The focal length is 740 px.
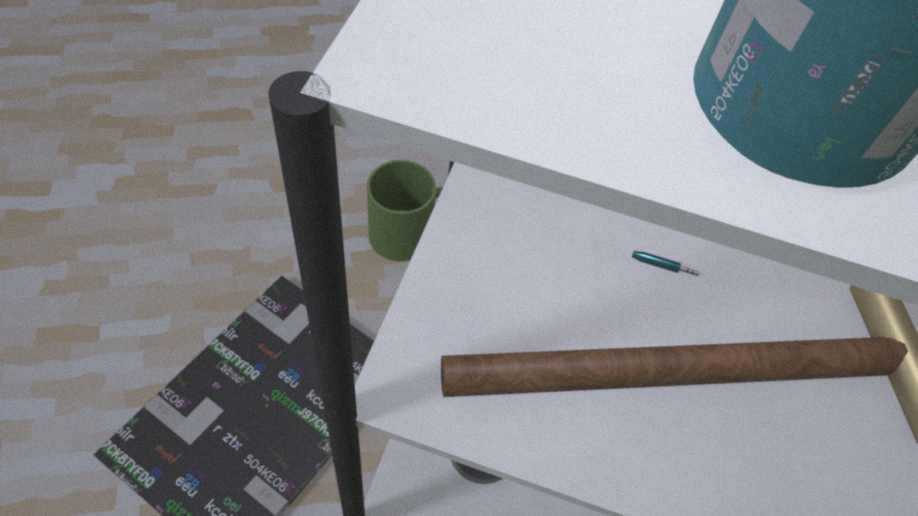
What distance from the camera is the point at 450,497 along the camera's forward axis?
677 millimetres

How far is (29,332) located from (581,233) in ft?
1.867

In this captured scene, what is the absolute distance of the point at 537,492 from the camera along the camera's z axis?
2.253 feet

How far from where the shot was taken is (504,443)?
17.27 inches

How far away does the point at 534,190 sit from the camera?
548 mm

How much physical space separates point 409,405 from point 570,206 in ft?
0.637

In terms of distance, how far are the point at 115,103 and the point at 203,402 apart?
1.427 feet

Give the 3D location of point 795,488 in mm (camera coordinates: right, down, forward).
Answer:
(200, 137, 439)

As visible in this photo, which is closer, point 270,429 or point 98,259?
point 270,429

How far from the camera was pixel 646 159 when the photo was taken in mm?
219

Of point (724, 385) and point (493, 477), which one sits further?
point (493, 477)

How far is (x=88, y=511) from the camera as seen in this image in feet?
2.143

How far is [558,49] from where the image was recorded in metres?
0.243

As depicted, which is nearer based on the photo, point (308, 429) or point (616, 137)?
point (616, 137)

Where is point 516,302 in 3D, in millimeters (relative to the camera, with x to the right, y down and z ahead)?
(39, 30, 493)

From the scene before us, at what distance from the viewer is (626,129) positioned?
22.5 cm

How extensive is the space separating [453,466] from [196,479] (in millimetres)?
232
